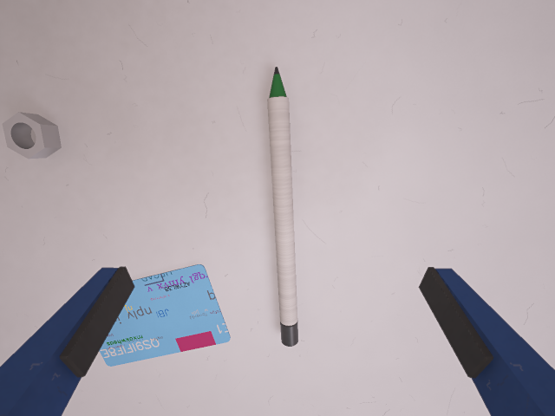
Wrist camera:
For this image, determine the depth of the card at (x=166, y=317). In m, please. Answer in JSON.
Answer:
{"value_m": 0.159}
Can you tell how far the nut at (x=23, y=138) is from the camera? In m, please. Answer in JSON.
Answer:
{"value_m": 0.134}
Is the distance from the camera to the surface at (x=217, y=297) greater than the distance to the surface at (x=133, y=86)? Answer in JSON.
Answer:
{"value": true}
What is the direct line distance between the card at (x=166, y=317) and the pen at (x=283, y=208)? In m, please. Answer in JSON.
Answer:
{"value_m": 0.101}
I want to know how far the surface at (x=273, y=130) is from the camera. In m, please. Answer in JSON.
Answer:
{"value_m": 0.122}
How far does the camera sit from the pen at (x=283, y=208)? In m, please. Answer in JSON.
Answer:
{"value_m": 0.130}
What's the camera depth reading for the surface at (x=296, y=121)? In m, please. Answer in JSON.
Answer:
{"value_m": 0.130}
